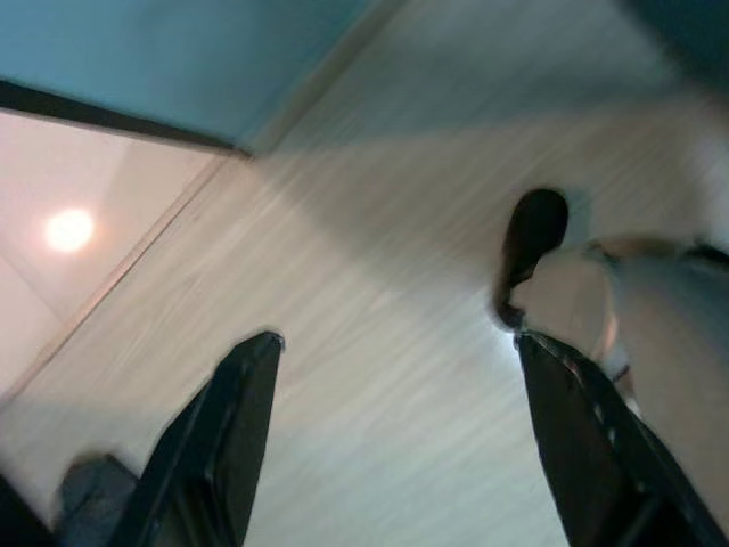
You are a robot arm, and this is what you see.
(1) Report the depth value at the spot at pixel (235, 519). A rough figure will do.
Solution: Approximately 8 centimeters.
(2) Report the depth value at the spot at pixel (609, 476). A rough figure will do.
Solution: Approximately 7 centimeters.
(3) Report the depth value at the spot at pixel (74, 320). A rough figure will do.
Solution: Approximately 76 centimeters.
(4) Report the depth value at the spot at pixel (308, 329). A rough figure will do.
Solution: Approximately 68 centimeters.
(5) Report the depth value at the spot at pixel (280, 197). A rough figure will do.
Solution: Approximately 67 centimeters.
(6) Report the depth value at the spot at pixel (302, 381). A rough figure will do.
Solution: Approximately 70 centimeters.
